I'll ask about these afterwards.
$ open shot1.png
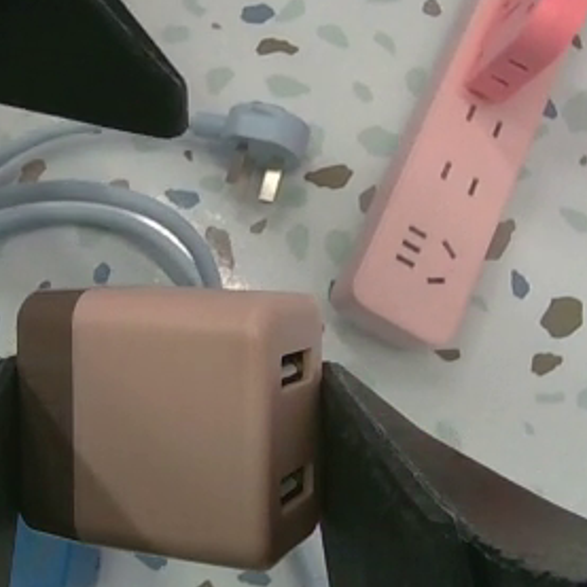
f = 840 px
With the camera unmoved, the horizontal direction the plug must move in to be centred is right.
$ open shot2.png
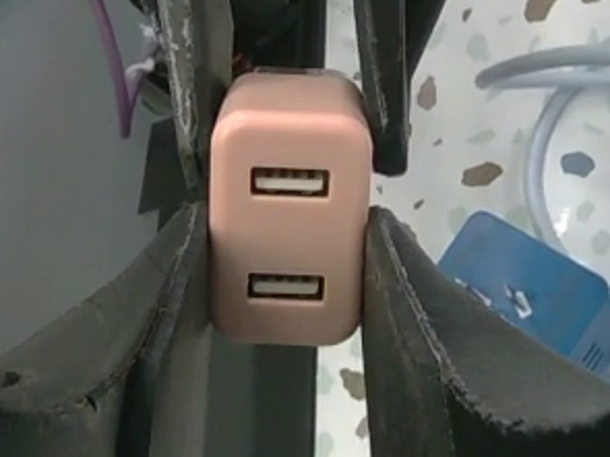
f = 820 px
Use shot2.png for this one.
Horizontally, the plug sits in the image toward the right.
